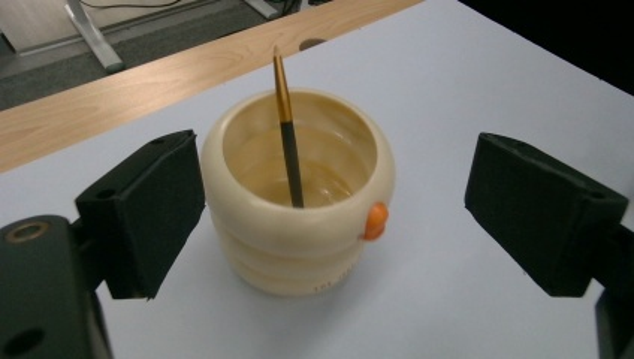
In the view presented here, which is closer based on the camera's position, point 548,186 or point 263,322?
point 548,186

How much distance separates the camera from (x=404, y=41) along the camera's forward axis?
414 millimetres

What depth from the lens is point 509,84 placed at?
38.3cm

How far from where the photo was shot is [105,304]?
0.662ft

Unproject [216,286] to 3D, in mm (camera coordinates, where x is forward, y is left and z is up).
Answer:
(216, 67, -71)

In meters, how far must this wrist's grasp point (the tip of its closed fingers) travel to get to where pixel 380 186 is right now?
0.06

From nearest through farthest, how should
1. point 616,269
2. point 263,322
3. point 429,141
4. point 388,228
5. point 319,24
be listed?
point 616,269 → point 263,322 → point 388,228 → point 429,141 → point 319,24

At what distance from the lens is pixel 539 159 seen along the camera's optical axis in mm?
77

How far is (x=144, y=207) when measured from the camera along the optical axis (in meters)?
0.07

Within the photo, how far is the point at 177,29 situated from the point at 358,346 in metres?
1.70

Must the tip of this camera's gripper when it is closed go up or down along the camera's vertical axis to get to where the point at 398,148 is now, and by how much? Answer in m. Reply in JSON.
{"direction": "up", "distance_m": 0.025}

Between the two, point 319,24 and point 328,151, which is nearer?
point 328,151

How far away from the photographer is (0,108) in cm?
113.4

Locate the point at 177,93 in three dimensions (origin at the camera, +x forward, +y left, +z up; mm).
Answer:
(346, 150, 92)

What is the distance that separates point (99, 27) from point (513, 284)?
183.6cm

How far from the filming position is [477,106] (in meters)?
0.35

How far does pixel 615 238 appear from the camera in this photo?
65 mm

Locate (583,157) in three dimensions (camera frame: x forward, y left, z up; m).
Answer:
(0.327, -0.271, 0.022)

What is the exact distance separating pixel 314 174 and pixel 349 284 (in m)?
0.09

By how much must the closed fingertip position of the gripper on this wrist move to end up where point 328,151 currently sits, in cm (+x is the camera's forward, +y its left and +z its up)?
(11.7, -0.3, 1.5)

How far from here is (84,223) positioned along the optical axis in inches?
2.55

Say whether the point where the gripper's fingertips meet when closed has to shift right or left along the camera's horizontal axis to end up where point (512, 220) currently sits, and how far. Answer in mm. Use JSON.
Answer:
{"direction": "right", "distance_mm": 45}

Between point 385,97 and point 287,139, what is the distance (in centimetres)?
20.9

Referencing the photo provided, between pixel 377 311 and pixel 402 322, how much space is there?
18 millimetres

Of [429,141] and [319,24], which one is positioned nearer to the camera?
[429,141]

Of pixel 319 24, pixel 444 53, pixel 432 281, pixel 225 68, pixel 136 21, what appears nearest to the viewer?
pixel 432 281

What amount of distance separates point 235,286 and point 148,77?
26.5cm
